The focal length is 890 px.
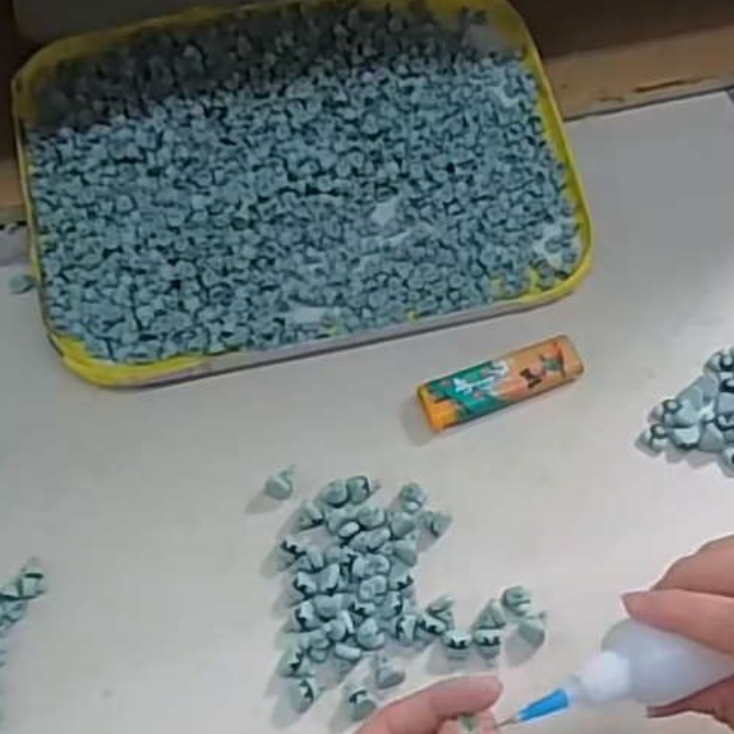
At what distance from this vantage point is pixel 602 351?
43.4 centimetres

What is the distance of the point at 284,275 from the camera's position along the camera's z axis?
44.6 centimetres

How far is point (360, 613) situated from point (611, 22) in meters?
0.581

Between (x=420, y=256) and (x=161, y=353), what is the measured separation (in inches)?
5.34

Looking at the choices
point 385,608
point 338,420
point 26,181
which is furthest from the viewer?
point 26,181

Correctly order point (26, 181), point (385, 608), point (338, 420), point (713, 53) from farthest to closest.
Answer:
1. point (713, 53)
2. point (26, 181)
3. point (338, 420)
4. point (385, 608)

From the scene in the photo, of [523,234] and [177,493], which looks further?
[523,234]

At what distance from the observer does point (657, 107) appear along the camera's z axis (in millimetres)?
518

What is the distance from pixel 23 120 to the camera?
47.8 cm

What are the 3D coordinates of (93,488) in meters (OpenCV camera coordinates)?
(-0.121, 0.054, 0.403)

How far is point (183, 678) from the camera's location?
37.0 cm

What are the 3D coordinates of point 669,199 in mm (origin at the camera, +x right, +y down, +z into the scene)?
(164, -90, 478)

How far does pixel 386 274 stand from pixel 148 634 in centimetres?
20.2

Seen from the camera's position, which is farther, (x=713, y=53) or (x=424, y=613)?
(x=713, y=53)

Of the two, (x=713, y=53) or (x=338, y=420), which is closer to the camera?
(x=338, y=420)

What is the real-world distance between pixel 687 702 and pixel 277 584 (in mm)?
174

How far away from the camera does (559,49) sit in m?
0.767

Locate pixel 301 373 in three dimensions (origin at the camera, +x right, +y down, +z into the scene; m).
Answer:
(-0.031, 0.003, 0.428)

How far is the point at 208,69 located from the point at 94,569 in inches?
10.39

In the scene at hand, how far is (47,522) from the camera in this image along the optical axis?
1.303 feet

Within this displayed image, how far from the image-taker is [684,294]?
454 millimetres

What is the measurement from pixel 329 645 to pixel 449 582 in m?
0.057

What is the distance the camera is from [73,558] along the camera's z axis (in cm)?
39.0
